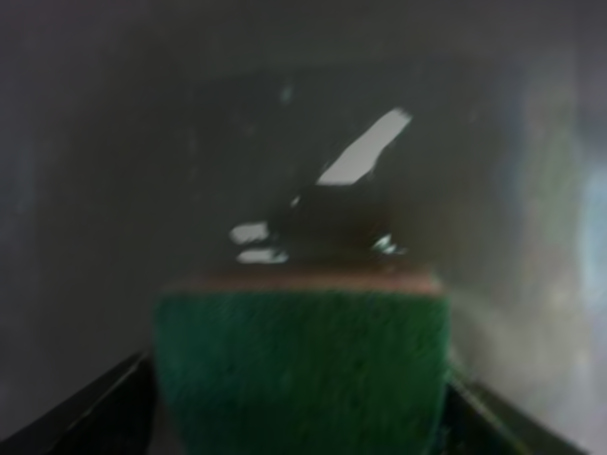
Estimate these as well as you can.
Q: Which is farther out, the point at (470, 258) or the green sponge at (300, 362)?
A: the point at (470, 258)
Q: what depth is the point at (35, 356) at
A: approx. 10.2 cm
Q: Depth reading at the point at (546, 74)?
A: approx. 9.7 cm
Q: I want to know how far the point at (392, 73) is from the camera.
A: approx. 9.8 cm
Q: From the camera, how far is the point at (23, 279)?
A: approx. 10.2 cm
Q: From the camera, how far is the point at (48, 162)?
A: approx. 10.2 cm
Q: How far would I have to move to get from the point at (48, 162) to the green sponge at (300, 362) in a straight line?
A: approx. 8.3 cm
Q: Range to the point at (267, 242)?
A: approx. 9.9 cm
